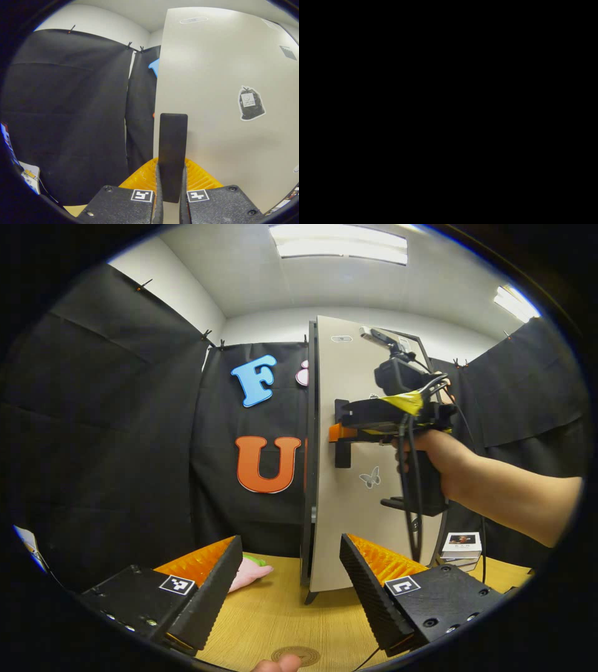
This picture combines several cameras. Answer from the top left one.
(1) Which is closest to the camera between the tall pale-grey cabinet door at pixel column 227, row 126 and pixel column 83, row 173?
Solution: It's the tall pale-grey cabinet door at pixel column 227, row 126.
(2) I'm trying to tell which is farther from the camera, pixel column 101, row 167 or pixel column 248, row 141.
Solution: It's pixel column 101, row 167.
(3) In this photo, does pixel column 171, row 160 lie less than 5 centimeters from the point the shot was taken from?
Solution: No.
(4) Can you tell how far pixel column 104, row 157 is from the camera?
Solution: Roughly 81.9 centimeters.
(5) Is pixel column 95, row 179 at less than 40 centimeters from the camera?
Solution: No.
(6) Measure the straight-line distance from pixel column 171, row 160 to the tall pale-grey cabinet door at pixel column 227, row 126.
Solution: I'd say 9.6 centimeters.
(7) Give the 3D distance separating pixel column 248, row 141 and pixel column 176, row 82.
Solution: ~16.0 centimeters
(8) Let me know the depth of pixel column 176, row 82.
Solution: Approximately 19.0 centimeters.
